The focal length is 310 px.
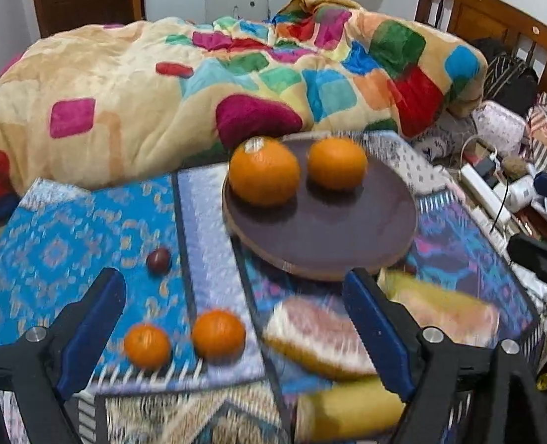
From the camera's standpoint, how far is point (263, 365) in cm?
20.1

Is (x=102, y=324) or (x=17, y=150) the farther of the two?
(x=17, y=150)

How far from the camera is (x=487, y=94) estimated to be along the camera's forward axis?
83.7 cm

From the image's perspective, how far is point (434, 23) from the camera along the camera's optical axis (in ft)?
4.04

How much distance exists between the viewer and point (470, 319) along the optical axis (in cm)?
18.9

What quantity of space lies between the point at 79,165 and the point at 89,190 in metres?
0.05

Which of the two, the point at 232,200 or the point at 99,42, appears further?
the point at 99,42

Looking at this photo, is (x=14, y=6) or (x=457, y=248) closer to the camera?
(x=457, y=248)

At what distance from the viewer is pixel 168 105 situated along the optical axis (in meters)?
0.48

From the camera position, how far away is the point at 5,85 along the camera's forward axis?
417 millimetres

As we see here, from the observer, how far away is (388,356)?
79mm

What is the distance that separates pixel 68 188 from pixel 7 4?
7.474ft

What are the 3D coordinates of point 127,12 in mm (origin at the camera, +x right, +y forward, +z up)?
(-1128, 1800, 1658)

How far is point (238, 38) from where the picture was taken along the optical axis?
840 millimetres

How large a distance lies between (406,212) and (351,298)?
0.21 meters

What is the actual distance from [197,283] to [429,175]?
12.12 inches

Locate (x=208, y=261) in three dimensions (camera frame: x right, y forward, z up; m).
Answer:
(-0.055, 0.257, -0.035)

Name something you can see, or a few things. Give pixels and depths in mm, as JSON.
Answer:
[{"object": "patterned cloth", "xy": [60, 236], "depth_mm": 252}, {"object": "small dark red fruit", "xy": [158, 259], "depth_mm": 238}, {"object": "dark round plate", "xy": [333, 236], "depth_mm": 278}]
